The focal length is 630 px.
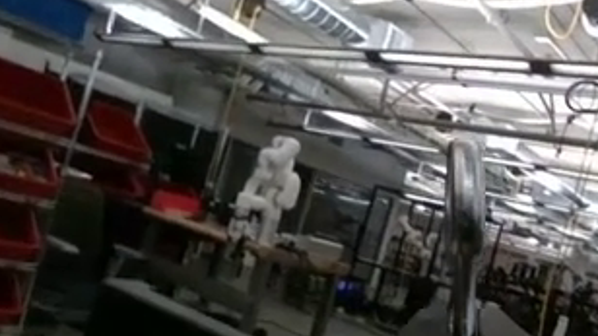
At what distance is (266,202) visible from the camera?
3249mm

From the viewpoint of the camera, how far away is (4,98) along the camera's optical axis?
3.199 m

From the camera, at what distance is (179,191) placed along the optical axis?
3.916 meters

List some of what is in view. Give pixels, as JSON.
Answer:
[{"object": "thin silver wrench", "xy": [463, 243]}]

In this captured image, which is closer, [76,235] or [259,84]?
[76,235]

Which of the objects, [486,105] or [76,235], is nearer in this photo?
[76,235]

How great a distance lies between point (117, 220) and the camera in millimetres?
3788

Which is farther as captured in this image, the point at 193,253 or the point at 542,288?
the point at 542,288

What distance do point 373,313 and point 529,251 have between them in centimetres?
136.5

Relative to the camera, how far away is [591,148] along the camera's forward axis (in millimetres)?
4722

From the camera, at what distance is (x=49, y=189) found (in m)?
3.276

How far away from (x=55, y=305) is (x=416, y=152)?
118.92 inches

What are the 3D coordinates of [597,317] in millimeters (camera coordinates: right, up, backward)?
(2306, -1151, -4497)

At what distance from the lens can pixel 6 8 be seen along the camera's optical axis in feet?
10.413

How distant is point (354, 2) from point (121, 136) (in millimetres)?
2228

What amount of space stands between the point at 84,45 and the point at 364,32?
2.295 m

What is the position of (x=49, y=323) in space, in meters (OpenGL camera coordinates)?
(-1.323, -0.844, -3.533)

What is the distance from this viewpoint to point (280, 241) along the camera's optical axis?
3.409 meters
